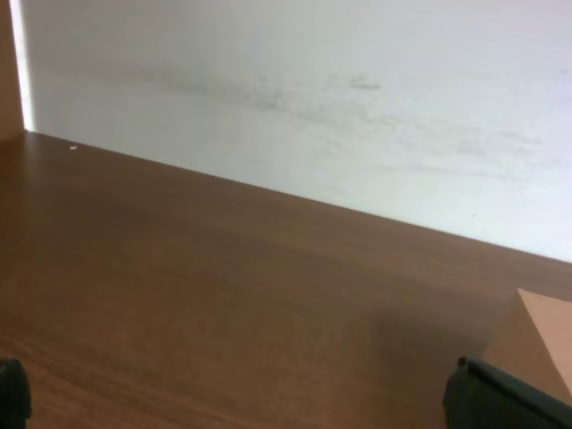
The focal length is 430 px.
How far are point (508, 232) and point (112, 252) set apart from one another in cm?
51.2

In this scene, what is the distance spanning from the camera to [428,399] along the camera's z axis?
33.8 cm

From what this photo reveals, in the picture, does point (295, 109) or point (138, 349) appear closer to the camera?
point (138, 349)

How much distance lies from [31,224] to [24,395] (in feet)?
1.42

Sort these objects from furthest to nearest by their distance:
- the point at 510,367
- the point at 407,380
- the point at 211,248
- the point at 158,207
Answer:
the point at 158,207
the point at 211,248
the point at 407,380
the point at 510,367

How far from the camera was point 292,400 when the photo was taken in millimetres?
312

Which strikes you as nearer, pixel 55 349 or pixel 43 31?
pixel 55 349

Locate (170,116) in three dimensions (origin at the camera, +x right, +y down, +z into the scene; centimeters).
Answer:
(-17.9, -15.1, 65.5)

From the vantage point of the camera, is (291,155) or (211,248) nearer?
(211,248)

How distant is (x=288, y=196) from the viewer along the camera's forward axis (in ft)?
2.12

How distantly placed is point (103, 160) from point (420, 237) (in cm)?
47.9

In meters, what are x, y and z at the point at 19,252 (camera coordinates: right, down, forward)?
(-0.266, 0.038, 0.406)

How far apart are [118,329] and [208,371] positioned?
0.09m

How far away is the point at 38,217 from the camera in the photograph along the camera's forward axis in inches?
18.44

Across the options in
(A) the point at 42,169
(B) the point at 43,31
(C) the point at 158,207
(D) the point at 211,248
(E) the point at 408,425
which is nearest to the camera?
(E) the point at 408,425

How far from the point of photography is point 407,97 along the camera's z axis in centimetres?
57.4

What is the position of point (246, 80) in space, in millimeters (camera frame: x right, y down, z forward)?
(-58, -188, 610)

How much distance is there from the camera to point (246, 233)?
0.52 m

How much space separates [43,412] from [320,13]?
1.709 feet

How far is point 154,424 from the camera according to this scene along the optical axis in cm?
27.2

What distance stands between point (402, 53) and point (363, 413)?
0.43 m

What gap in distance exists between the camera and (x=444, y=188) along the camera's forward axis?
1.999 ft

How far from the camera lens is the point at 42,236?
0.44 metres
